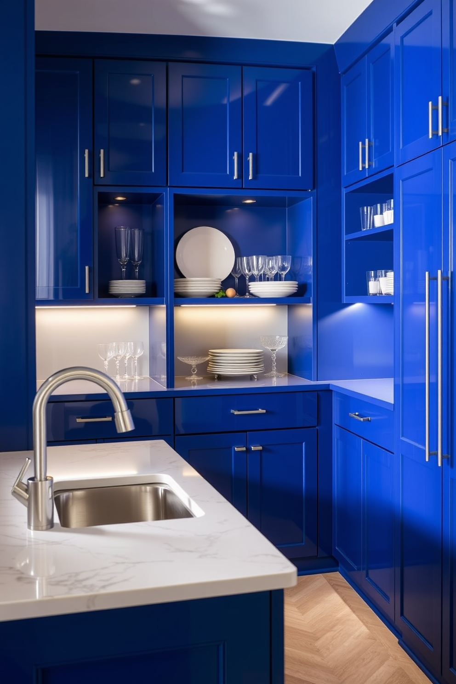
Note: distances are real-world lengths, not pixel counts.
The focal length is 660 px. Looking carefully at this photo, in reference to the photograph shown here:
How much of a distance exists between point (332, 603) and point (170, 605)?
219cm

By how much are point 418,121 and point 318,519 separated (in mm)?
1990

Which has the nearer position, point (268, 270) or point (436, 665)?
point (436, 665)

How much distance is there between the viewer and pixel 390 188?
10.6 feet

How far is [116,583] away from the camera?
1.04 metres

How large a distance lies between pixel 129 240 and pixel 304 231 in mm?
948

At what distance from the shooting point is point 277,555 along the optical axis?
1157 millimetres

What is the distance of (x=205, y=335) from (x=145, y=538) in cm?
261

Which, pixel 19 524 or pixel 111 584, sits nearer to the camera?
pixel 111 584

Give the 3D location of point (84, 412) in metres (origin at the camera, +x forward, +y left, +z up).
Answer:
(3.09, 0.68, -0.33)

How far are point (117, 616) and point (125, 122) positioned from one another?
8.89 ft

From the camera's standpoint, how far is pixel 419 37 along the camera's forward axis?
2.51 metres

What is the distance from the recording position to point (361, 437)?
306 cm

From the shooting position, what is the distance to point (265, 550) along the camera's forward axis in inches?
46.6

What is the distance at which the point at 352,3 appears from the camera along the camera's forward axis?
2973mm

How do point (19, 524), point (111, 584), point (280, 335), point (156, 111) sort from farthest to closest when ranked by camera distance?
point (280, 335) → point (156, 111) → point (19, 524) → point (111, 584)

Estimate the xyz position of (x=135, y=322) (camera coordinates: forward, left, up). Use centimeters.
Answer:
(377, 53, 11)

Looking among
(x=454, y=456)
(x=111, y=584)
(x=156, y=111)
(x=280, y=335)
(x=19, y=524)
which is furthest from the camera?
(x=280, y=335)

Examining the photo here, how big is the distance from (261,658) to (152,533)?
299 millimetres

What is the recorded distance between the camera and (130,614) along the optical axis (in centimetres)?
108

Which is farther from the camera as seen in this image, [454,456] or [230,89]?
[230,89]

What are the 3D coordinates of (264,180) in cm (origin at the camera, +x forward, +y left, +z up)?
(344, -19, 84)

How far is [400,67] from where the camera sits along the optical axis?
268 centimetres
